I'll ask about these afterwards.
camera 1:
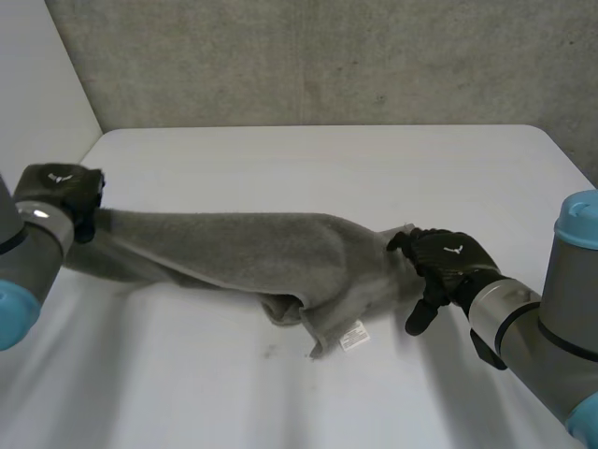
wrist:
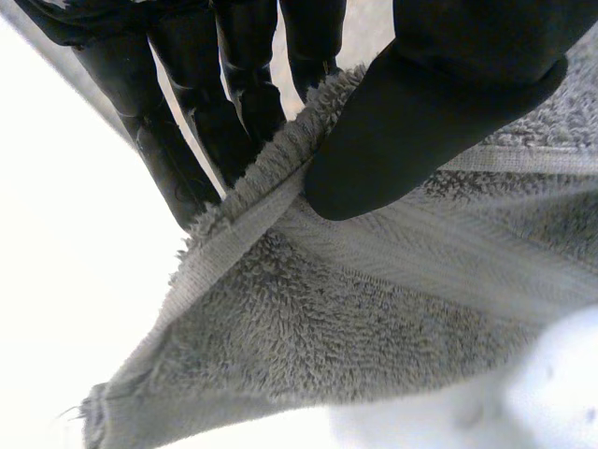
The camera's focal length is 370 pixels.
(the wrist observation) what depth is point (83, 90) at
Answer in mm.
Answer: 608 mm
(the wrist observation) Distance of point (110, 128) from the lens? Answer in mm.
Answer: 632 mm
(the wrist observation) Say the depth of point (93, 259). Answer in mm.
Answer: 594 mm
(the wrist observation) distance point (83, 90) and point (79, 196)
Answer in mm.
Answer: 178 mm
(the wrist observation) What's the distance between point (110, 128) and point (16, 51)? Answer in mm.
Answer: 159 mm
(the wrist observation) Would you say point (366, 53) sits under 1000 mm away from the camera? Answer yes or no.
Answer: Yes
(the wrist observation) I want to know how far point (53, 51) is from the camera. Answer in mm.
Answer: 576 mm
